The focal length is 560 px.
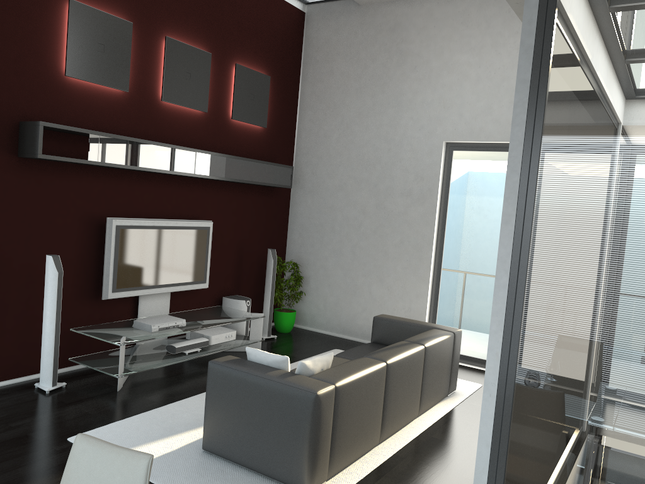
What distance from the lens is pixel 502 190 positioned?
662 cm

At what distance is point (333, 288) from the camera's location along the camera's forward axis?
777 cm

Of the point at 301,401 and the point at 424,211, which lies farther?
the point at 424,211

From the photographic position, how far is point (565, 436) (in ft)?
6.39

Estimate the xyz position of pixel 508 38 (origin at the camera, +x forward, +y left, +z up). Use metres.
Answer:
(6.47, -2.15, 2.36)

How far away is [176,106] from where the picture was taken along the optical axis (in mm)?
6166

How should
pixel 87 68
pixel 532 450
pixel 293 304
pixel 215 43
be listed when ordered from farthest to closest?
pixel 293 304 → pixel 215 43 → pixel 87 68 → pixel 532 450

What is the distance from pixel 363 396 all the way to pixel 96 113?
367 cm

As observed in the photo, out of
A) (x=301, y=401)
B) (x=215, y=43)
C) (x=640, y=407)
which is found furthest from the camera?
(x=215, y=43)

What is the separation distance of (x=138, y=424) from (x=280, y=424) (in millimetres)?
1399

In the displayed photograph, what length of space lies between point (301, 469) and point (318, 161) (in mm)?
5130

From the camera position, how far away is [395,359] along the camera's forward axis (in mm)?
4345

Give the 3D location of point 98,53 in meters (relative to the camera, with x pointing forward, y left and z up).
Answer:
(5.25, 2.10, 1.77)

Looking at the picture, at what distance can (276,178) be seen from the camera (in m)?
7.33

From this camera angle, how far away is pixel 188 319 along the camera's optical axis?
608 cm

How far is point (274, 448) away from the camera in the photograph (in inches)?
139

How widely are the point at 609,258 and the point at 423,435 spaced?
3.09 meters

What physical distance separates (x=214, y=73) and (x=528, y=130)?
527 centimetres

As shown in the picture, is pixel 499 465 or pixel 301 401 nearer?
pixel 499 465

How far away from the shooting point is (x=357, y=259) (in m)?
7.56

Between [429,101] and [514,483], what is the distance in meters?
5.64

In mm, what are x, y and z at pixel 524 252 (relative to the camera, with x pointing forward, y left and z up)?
(2011, -727, -37)

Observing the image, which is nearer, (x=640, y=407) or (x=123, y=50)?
(x=640, y=407)
